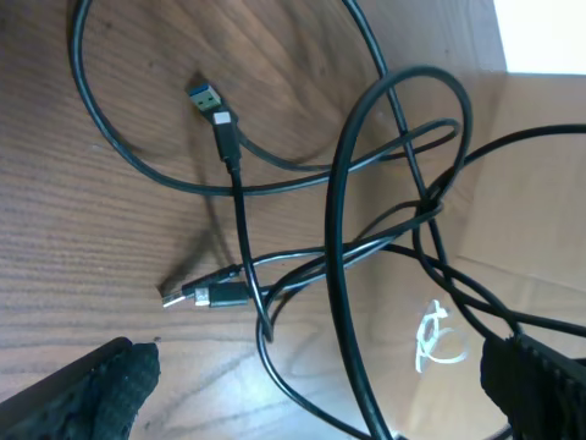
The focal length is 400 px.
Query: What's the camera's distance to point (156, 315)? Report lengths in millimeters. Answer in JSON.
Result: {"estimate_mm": 234}
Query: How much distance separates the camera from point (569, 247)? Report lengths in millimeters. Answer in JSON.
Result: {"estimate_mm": 726}
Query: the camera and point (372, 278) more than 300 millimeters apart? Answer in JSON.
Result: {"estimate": true}
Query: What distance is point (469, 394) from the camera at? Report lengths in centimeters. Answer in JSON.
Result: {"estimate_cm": 78.9}
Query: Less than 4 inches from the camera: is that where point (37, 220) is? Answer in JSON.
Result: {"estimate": false}
